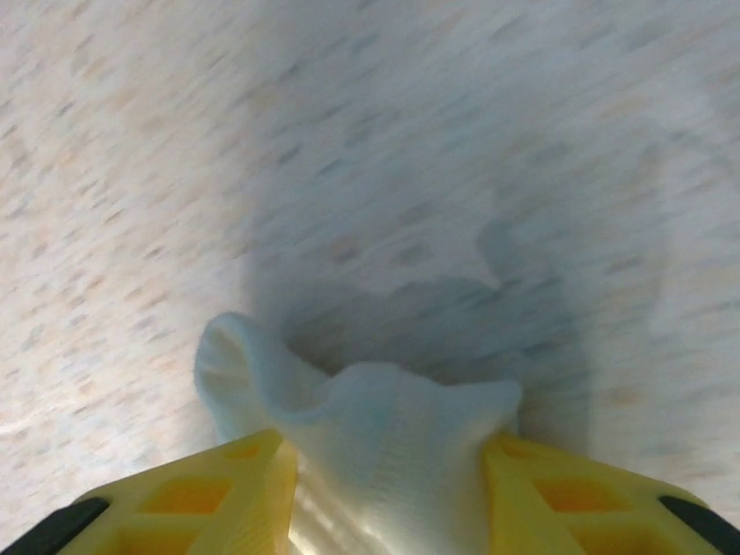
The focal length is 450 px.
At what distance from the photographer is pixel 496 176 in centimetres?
8.1

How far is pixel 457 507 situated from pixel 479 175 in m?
0.059

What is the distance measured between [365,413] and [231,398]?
0.038 meters

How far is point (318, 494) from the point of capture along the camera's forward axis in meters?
0.095

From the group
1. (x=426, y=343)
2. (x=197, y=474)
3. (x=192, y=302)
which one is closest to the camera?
(x=197, y=474)

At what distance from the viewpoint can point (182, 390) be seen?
12.1 centimetres

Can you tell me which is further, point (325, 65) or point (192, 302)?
point (192, 302)

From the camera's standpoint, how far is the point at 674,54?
0.224ft

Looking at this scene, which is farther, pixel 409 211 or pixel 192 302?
pixel 192 302

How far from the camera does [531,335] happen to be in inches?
3.31

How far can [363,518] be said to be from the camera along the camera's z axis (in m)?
0.082

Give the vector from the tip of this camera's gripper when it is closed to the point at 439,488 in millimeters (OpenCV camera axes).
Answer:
(11, 2, -14)

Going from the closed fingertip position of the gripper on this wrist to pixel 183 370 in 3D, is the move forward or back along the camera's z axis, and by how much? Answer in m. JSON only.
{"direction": "forward", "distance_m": 0.026}

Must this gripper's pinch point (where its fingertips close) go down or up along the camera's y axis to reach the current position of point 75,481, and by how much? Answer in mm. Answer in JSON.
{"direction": "down", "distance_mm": 31}

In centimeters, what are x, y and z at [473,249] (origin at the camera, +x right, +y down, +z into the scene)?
(1.9, -0.6, 8.5)

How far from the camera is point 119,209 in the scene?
0.118 meters

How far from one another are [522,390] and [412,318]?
0.082 feet

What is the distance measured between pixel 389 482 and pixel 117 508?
0.139ft

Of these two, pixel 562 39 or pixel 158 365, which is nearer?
pixel 562 39

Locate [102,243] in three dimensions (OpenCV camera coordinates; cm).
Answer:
(-7.3, -1.1, 12.2)

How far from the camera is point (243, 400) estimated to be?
103 millimetres

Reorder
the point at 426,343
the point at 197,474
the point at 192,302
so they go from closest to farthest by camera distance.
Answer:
the point at 197,474, the point at 426,343, the point at 192,302

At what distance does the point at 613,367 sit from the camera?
7.9cm

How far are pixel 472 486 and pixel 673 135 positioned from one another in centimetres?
6.8

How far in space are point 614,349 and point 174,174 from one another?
0.336ft

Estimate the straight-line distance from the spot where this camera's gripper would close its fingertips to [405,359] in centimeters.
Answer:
1.9

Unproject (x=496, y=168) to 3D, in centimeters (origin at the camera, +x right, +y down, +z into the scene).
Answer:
(2.2, -2.0, 8.1)
